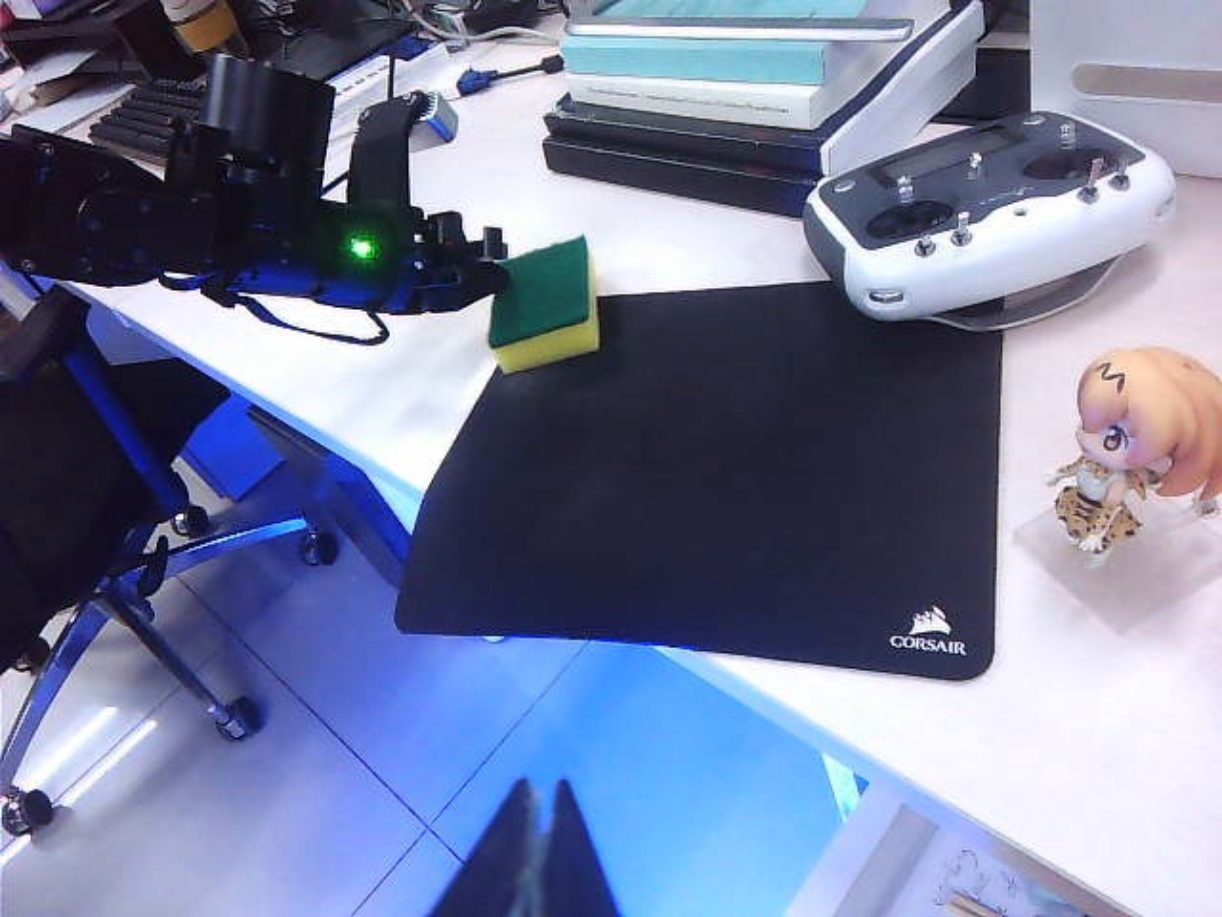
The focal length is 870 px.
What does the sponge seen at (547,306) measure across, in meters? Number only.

0.073

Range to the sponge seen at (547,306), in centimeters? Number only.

57.4

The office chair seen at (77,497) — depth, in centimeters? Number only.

125.9

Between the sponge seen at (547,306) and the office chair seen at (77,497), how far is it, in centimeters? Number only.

101.9

